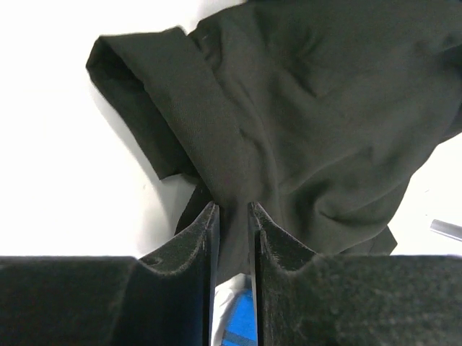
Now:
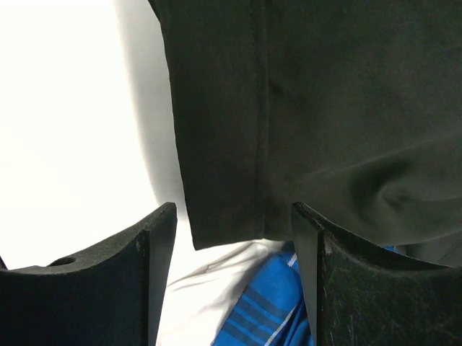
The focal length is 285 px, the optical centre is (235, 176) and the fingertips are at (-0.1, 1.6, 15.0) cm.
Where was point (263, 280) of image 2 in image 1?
[236, 319]
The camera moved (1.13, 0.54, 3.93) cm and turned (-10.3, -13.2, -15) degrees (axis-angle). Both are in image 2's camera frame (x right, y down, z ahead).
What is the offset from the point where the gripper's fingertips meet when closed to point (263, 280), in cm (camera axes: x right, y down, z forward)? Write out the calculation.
Same point in image 1: (236, 319)
Lens distortion: too large to triangulate
Depth ≈ 21.1 cm
Right of the camera = (x − centre x) × depth / focal length = (263 − 235) × 21.1 / 285 = 2.1 cm
Down from the camera = (y − centre y) × depth / focal length = (280 − 176) × 21.1 / 285 = 7.7 cm
Offset = (right, down, depth) − fingertips = (2.1, 7.7, 21.1) − (-0.1, 1.6, 15.0) = (2.2, 6.1, 6.1) cm
Between the fingers? no
